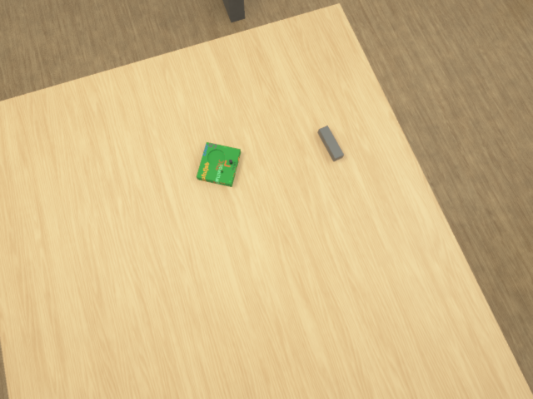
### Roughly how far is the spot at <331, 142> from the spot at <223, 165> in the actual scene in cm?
Approximately 18.4 cm

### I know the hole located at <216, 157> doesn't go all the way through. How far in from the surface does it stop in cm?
Approximately 0.3 cm

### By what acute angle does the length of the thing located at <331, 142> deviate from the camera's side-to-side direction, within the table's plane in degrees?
Approximately 65 deg

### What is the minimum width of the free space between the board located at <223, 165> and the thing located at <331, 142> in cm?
Approximately 13.6 cm

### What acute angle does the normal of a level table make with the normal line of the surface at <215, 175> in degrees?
Approximately 1 deg

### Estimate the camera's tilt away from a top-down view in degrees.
Approximately 14 deg

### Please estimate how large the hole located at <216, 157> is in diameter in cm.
Approximately 2.9 cm

